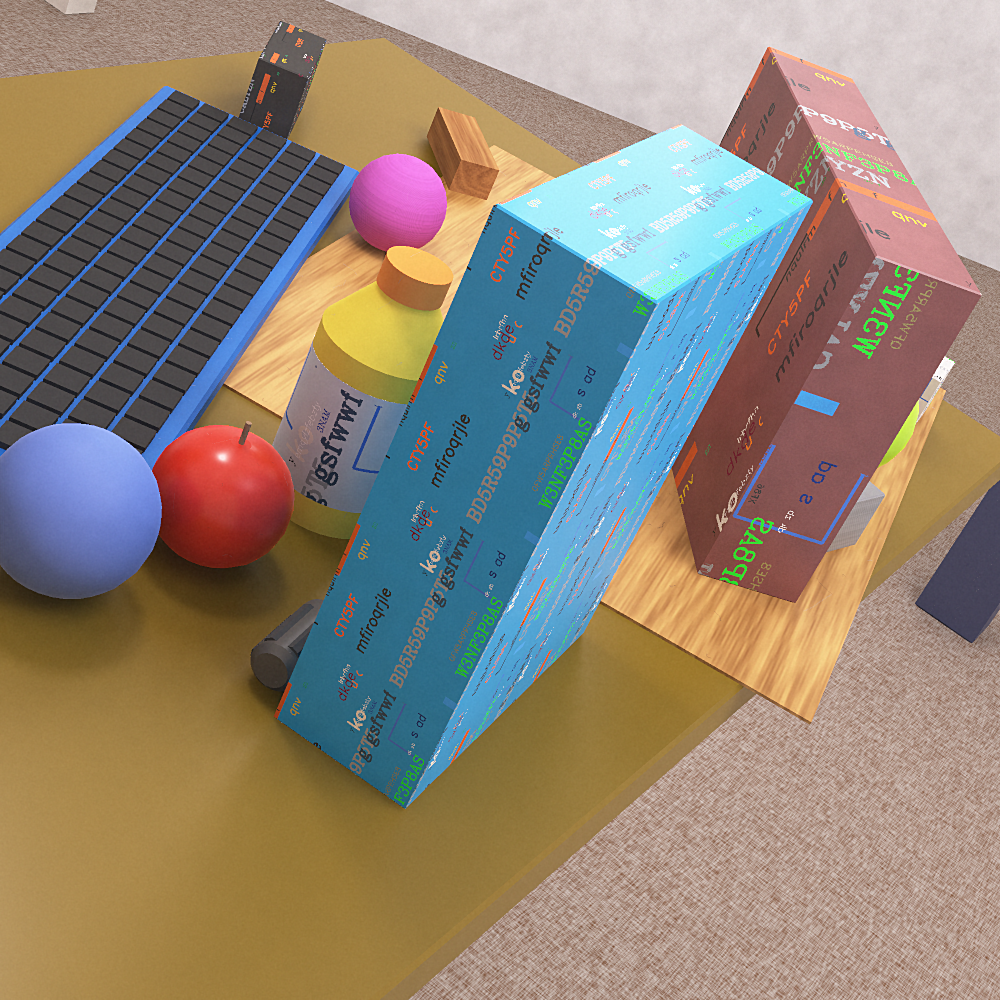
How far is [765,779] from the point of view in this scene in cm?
203.1

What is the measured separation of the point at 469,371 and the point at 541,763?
19.9 centimetres

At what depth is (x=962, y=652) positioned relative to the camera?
2447mm

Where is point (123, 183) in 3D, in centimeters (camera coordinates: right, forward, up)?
(-20.1, 95.5, 16.9)

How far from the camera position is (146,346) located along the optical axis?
32.67 inches

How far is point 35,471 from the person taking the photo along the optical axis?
2.136ft

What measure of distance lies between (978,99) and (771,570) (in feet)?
9.99

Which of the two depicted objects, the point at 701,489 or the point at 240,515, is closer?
the point at 240,515

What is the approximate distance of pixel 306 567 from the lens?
768 mm

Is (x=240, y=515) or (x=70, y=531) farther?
(x=240, y=515)

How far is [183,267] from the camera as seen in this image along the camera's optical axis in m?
0.91

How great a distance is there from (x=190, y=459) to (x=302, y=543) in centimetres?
8.6

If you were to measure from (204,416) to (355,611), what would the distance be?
0.22 m

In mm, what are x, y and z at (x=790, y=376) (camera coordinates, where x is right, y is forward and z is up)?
(137, 847, 58)

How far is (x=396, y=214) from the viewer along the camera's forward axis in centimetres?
101.3

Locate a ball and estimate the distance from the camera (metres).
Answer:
(75,511), 0.648 metres

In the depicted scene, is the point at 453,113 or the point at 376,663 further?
the point at 453,113

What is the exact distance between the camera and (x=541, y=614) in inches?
27.04
